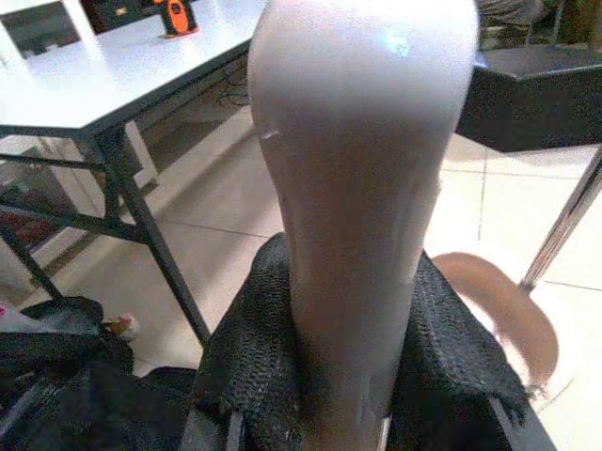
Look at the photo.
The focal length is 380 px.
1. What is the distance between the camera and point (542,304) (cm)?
47.1 centimeters
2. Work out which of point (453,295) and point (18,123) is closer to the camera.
point (453,295)
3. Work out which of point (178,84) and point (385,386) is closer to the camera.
point (385,386)
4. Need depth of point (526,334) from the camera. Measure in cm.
49.8 centimeters
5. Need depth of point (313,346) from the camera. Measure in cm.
6.1 centimeters
